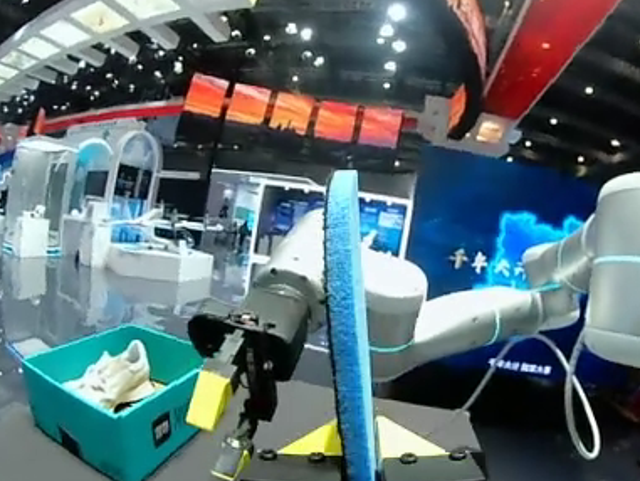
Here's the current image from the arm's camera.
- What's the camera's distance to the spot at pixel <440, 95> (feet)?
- Approximately 20.3ft.
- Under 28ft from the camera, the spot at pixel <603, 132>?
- Yes.
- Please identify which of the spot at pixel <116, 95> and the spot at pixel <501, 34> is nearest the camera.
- The spot at pixel <501, 34>.
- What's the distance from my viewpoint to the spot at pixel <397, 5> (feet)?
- Approximately 13.7ft.
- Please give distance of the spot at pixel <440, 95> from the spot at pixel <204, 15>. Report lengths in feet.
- Approximately 14.8ft.
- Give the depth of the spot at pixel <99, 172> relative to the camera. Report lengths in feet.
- Approximately 16.6ft.
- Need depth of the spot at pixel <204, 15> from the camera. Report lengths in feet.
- Approximately 15.2ft.
